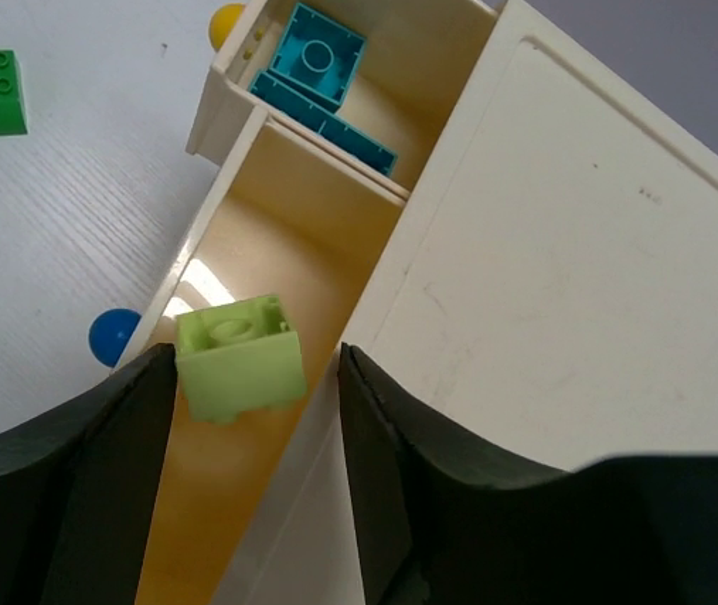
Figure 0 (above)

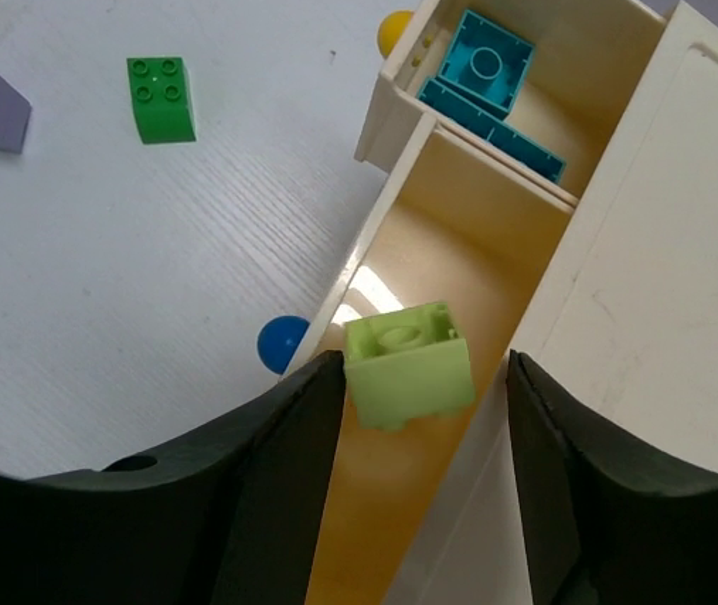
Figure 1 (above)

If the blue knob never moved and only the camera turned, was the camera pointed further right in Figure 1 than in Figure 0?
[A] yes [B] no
B
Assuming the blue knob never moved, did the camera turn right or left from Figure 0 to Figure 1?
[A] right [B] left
B
